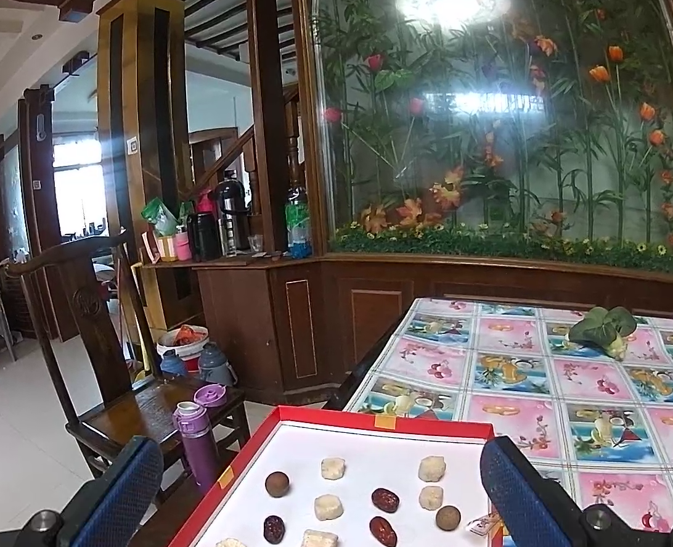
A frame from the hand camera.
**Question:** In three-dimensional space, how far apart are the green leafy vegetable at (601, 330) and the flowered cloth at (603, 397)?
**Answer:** Straight line: 17.9 centimeters.

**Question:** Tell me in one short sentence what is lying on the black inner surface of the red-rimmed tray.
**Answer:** The tray's inner surface is white, not black, and it holds dark red wrinkled fruits, round brown items and pale chunks.

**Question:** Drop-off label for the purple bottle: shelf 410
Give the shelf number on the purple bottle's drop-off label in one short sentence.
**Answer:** The purple bottle's label says shelf 410.

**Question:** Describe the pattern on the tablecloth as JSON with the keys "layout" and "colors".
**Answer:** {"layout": "grid of printed picture squares", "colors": ["pink", "blue", "white"]}

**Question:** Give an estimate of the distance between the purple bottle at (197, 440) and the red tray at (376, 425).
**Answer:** About 37.7 centimeters, straight-line.

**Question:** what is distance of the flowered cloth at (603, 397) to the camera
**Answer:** About 44.7 centimeters.

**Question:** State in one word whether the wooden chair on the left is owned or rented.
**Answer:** Unknown

